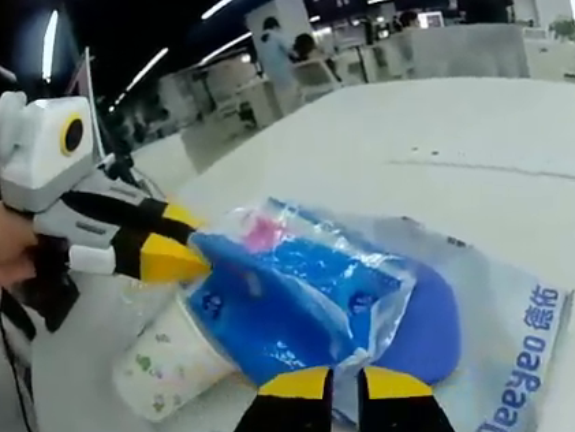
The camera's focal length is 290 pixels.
<question>Work out how far the paper cup seen at <165, 367> is from the camera's viewpoint. (Unit: mm) Just the number.</question>
<answer>144</answer>
<question>What's the depth to the blue tissue pack seen at <295, 301>? (Unit: mm) Just the number.</question>
<answer>146</answer>
<question>How far away does the spot at <351, 75> sit from the point where this was shot? (Unit: mm) Just the number.</question>
<answer>3229</answer>
<question>closest to cam between the spot at <383, 227> and the spot at <297, 353>?</question>
<answer>spot at <297, 353></answer>
